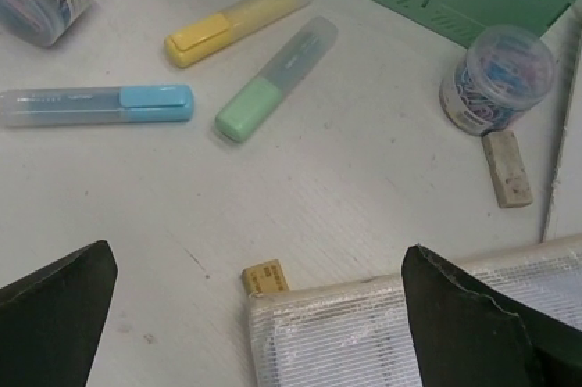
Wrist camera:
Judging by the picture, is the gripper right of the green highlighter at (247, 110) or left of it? right
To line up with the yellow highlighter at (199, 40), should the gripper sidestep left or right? left
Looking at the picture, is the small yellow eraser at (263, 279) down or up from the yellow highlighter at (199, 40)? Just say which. down
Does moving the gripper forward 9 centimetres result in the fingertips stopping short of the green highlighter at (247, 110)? yes
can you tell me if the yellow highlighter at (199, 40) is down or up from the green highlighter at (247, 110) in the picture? up
